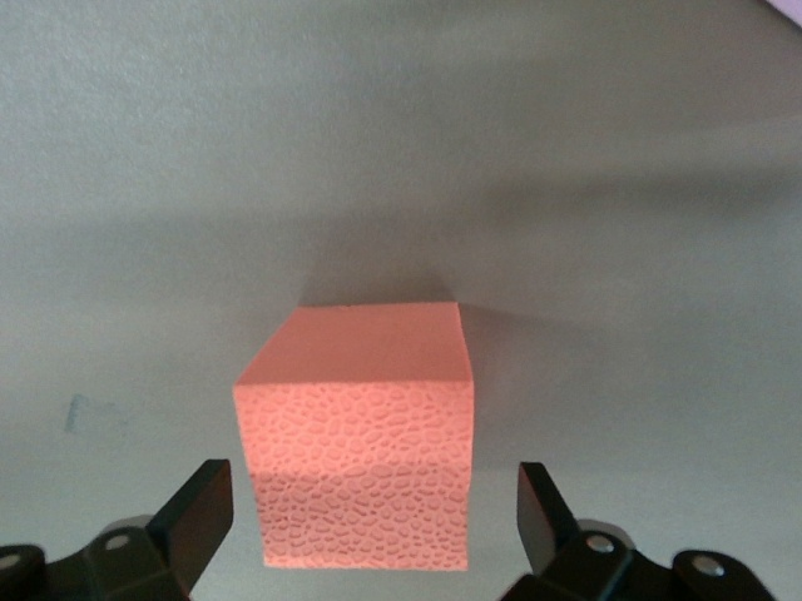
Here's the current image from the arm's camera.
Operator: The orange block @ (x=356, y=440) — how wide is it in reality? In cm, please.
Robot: 5.7 cm
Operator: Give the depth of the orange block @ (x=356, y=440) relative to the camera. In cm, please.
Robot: 12.0 cm
